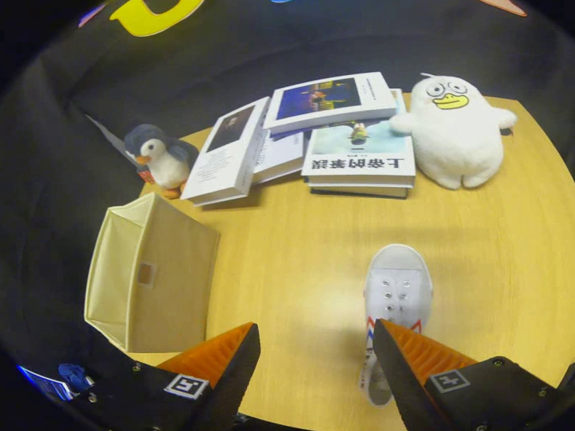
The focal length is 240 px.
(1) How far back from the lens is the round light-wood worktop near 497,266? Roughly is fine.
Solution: About 238 mm
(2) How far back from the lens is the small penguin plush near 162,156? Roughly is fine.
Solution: About 492 mm
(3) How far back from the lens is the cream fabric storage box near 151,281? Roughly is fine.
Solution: About 294 mm
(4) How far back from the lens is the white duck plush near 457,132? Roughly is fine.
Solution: About 243 mm
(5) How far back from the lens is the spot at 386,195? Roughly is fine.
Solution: About 358 mm
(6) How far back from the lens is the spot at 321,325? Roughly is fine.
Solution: About 313 mm
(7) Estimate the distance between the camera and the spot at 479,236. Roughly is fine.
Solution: About 269 mm
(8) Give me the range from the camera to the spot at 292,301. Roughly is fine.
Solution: About 346 mm
